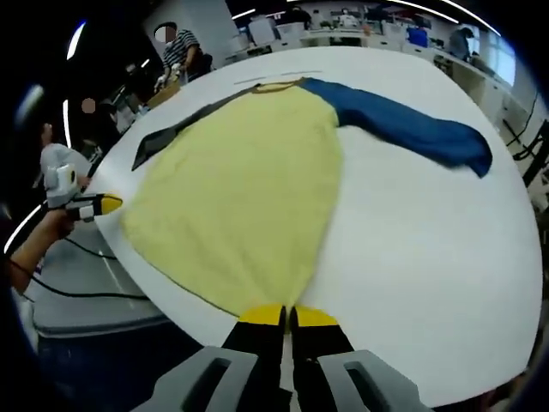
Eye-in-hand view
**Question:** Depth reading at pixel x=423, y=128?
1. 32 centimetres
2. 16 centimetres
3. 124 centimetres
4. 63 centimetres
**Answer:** 2

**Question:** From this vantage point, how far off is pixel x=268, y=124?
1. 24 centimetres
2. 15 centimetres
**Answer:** 1

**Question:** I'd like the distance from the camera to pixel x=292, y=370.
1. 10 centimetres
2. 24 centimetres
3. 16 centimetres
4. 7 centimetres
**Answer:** 1

